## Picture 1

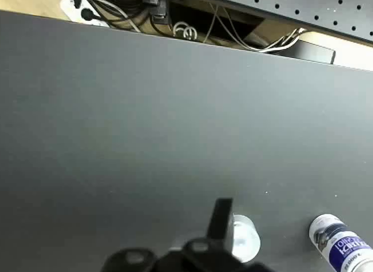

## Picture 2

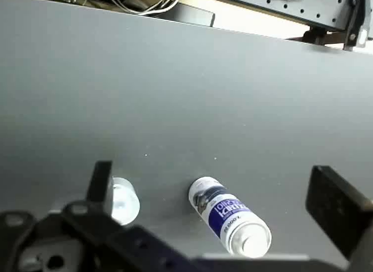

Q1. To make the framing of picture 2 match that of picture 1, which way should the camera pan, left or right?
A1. Left

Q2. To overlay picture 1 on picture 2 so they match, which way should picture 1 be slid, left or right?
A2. Left

